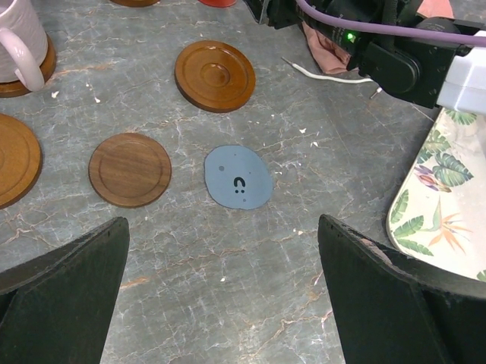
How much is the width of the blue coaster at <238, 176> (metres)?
approx. 0.082 m
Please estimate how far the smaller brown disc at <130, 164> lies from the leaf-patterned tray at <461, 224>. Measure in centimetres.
approx. 45.0 cm
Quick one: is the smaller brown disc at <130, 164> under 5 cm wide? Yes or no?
no
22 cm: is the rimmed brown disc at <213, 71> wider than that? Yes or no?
no
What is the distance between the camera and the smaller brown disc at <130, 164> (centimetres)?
approx. 36.8 cm
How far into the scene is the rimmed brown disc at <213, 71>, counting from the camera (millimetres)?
approx. 439 mm
